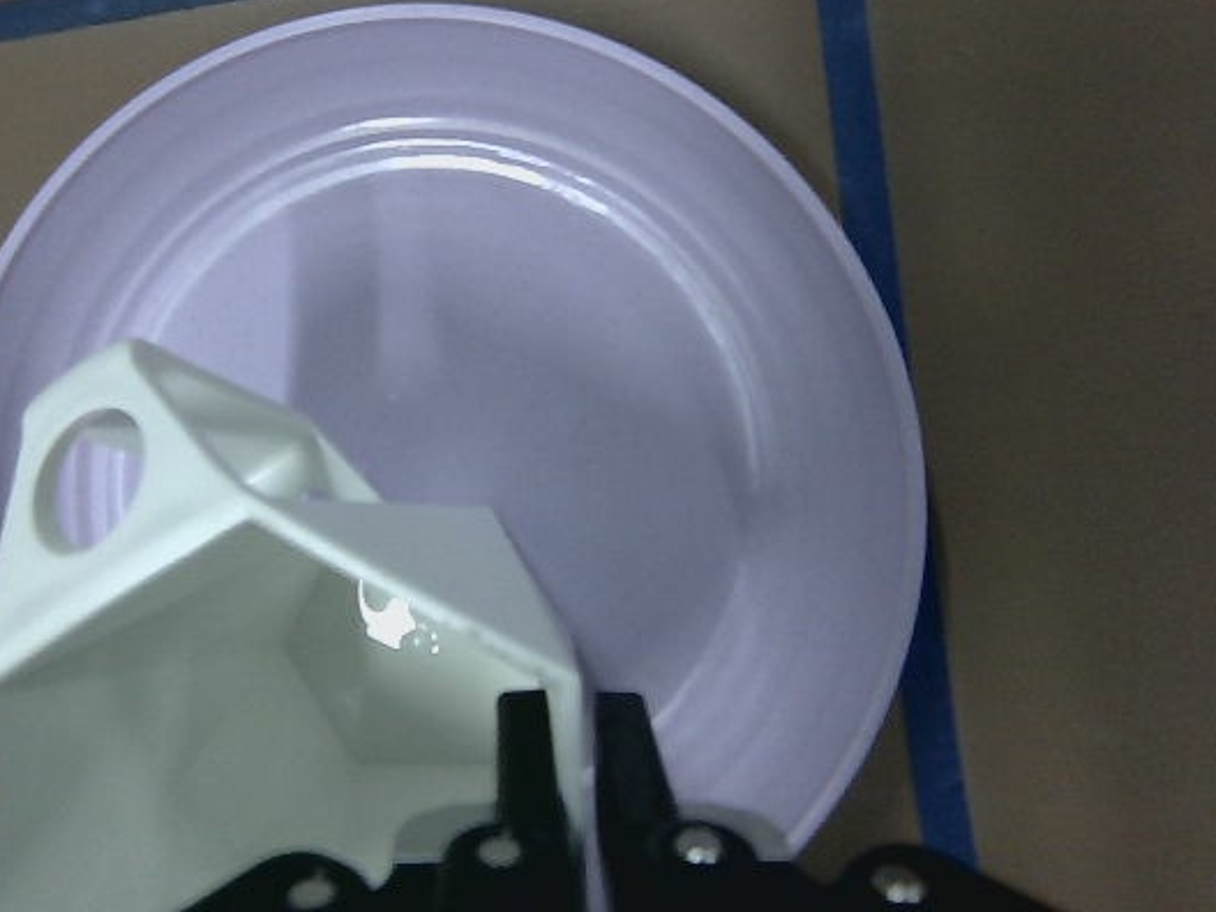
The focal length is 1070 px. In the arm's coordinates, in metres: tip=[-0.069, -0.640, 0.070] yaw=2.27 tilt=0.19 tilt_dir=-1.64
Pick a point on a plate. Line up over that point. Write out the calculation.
Plate: pixel (464, 232)
Going straight down, the gripper lands at: (602, 643)
Gap right in the image ~ -0.028 m
Gap up in the image ~ 0.088 m
Image right, in the arm's axes = (cos(yaw), sin(yaw)) = (cos(2.27), sin(2.27)) = (-0.644, 0.765)
Image up, in the arm's axes = (-sin(yaw), cos(yaw)) = (-0.765, -0.644)
Move = gap right * image right + gap up * image up = -0.028 * (-0.644, 0.765) + 0.088 * (-0.765, -0.644) = (-0.049, -0.078) m
Goal = tip + move = (-0.069, -0.640) + (-0.049, -0.078) = (-0.118, -0.718) m
Distance to move = sqrt((-0.049)**2 + (-0.078)**2) = 0.092 m
Lined up before the move (within 0.02 m)? 0.092 >= 0.02, so no
